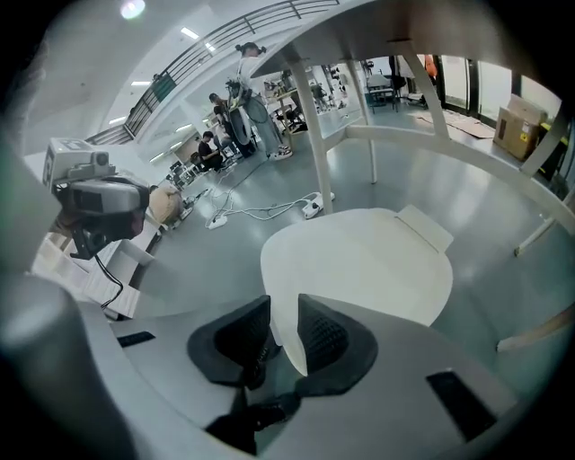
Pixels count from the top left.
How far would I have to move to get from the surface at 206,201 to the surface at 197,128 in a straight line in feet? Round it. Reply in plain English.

Just about 10 feet.

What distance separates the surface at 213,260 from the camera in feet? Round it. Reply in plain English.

The depth is 3 feet.

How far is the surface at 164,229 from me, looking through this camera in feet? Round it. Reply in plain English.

About 8 feet.

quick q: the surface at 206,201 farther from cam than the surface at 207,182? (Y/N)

N.

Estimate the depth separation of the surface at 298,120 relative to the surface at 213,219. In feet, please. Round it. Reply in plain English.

Something like 4 feet.

